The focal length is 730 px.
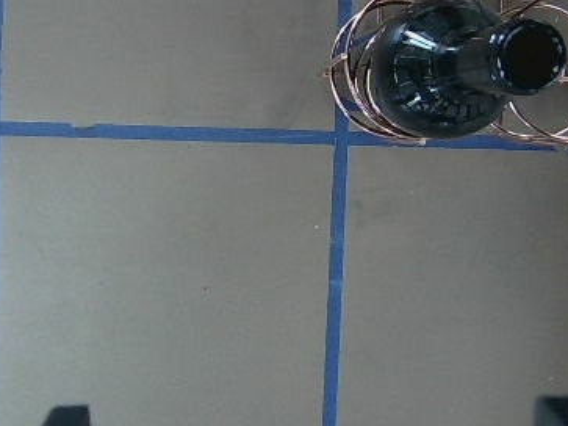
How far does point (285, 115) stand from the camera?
0.510m

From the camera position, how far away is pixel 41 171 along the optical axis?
50.2cm

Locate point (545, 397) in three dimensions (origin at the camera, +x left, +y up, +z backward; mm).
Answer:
(-189, -132, -548)

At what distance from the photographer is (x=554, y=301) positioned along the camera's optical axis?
54.0cm

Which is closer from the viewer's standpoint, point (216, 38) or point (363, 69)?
point (363, 69)

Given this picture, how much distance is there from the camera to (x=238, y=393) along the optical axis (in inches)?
20.90

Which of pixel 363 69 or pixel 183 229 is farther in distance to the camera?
pixel 183 229

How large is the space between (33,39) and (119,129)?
86 mm

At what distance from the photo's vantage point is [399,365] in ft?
1.763

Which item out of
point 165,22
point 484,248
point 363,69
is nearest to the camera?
point 363,69

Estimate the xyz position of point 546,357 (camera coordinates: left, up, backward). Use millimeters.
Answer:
(-190, -104, -545)

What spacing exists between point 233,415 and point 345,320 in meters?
0.104

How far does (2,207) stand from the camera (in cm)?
50.3

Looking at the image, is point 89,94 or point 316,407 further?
point 316,407

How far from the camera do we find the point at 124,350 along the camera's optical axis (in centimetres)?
52.1

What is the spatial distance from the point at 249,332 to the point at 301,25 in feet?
0.723

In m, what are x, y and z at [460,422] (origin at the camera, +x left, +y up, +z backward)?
(-0.127, -0.150, -0.546)

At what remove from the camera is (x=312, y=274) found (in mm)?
525

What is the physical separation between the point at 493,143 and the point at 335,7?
148 millimetres

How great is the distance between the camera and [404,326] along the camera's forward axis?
53.4cm

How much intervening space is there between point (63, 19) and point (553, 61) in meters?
0.348

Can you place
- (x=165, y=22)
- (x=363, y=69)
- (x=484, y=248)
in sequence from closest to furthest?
(x=363, y=69) < (x=165, y=22) < (x=484, y=248)

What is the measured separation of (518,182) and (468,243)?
5.6 centimetres
